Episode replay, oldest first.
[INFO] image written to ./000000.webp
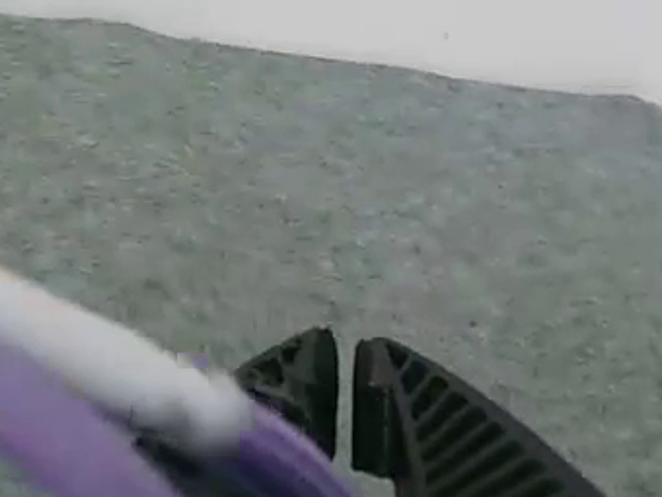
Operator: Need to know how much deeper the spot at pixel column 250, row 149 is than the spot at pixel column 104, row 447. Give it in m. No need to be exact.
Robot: 0.36
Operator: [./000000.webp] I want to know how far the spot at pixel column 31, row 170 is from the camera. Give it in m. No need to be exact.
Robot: 0.38
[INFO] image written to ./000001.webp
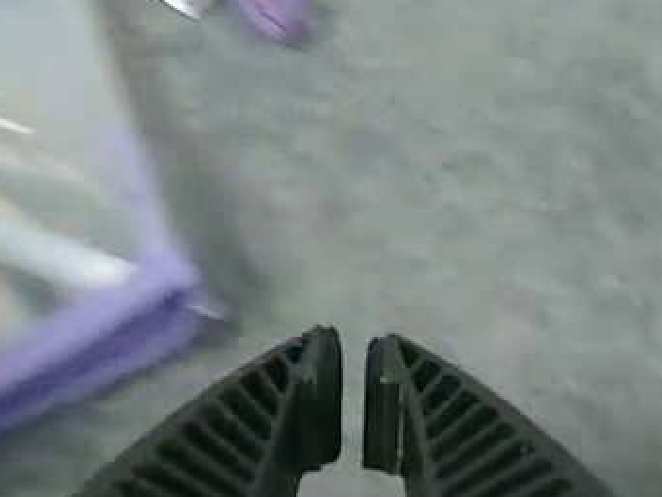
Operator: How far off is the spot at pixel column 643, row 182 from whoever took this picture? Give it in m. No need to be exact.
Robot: 0.27
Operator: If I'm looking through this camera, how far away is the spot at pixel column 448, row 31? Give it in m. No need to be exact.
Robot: 0.32
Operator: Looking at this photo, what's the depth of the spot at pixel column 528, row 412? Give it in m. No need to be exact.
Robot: 0.23
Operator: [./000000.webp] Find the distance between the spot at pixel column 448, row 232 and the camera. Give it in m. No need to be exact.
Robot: 0.44
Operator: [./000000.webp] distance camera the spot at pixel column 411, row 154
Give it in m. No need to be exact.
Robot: 0.48
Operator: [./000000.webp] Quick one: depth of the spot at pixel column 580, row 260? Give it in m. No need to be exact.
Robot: 0.45
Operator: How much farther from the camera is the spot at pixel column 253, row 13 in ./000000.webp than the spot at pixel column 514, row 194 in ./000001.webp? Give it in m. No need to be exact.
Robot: 0.22
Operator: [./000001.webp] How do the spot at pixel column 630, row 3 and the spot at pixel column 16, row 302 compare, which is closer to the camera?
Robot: spot at pixel column 16, row 302
